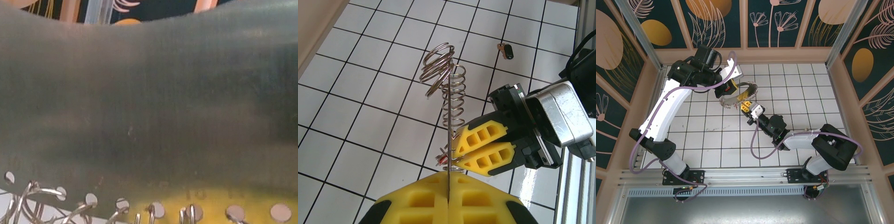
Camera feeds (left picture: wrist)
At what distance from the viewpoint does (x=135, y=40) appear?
0.279 feet

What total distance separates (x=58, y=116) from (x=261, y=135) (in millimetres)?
52

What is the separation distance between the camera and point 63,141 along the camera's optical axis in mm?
94

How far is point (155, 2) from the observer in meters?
0.732

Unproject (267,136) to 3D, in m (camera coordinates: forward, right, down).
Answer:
(0.079, 0.026, 0.005)

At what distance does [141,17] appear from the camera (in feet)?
2.479

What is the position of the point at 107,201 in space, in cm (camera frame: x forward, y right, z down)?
(9.3, -1.1, 2.4)

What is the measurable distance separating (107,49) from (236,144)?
0.038 metres

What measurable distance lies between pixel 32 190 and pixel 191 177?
48 millimetres

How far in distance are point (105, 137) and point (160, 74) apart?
0.022 metres

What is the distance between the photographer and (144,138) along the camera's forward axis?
8.7cm

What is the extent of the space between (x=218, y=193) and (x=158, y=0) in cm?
68.5

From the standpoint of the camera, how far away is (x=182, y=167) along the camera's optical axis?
0.086m

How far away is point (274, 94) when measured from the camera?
0.252 ft

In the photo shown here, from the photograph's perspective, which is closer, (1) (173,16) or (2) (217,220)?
(2) (217,220)

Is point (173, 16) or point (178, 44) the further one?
point (173, 16)

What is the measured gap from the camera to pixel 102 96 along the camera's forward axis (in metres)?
0.089

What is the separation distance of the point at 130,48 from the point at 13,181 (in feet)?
0.180

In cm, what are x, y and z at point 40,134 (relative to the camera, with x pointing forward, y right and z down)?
(9.6, -3.1, 0.6)

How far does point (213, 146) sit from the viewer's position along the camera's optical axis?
0.083 meters
